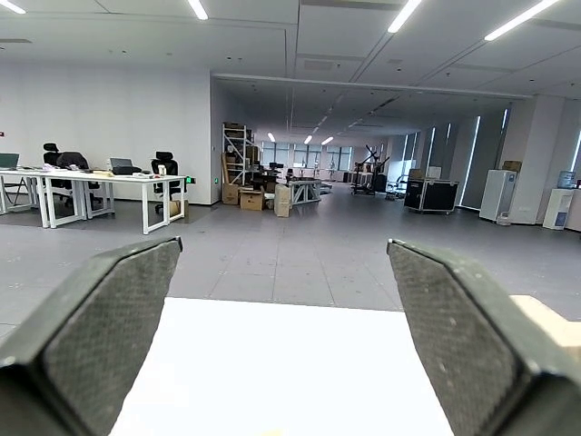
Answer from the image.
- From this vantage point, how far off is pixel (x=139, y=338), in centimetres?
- Pixel (x=139, y=338) sits about 7.8 cm away.
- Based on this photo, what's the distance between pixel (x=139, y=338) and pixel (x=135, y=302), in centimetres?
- It's about 1.1 cm.
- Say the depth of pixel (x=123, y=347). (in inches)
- Somewhere near 2.8 in.
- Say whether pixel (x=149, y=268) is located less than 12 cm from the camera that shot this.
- yes
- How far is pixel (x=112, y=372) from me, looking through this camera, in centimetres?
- That's 6.8 cm.
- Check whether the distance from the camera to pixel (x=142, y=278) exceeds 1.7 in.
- yes
